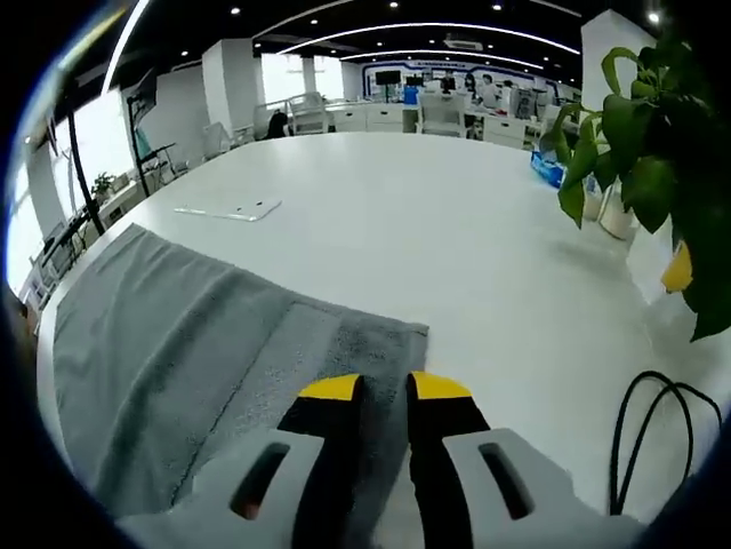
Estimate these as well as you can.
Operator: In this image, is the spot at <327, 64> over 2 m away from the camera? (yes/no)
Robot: Yes.
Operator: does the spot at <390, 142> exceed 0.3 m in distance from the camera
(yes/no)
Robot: Yes.
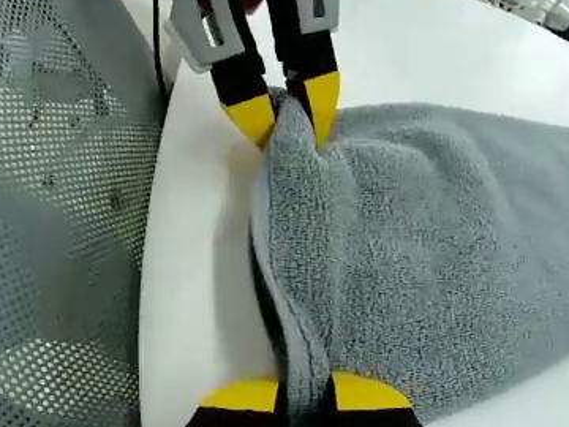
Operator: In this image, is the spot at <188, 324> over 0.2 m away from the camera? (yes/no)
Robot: No.
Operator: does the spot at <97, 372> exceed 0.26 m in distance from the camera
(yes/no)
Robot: No.
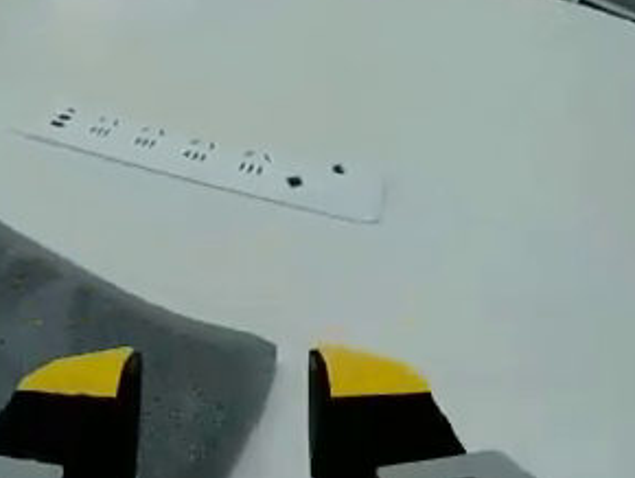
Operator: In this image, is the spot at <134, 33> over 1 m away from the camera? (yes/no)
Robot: No.
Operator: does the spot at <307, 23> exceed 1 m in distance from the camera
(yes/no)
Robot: No.
